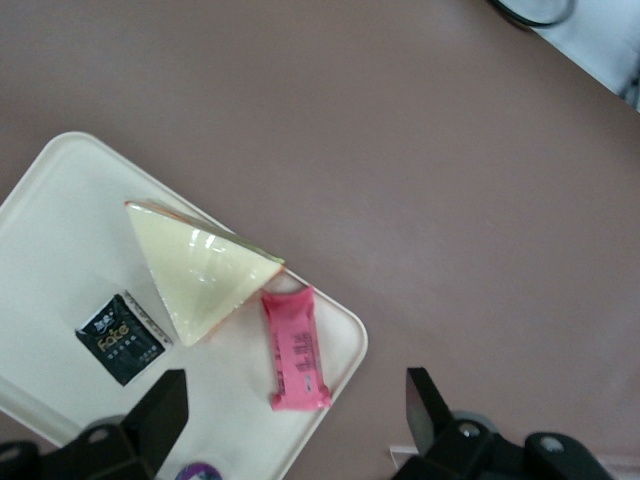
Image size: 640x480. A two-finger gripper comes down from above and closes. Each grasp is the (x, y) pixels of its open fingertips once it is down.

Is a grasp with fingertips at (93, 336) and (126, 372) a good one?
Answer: No

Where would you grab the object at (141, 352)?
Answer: [[99, 305], [160, 368]]

